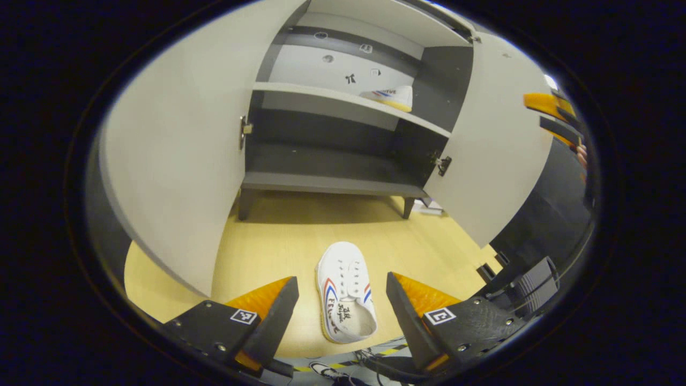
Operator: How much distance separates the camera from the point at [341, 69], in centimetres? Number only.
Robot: 38.9
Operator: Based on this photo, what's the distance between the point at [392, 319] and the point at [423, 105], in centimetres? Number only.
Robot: 67.2
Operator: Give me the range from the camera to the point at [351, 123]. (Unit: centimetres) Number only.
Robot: 56.1
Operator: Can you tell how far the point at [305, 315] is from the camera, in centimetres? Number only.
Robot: 21.5
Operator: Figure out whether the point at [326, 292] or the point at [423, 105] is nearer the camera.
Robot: point at [326, 292]
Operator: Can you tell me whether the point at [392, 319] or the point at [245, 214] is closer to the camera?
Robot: point at [392, 319]
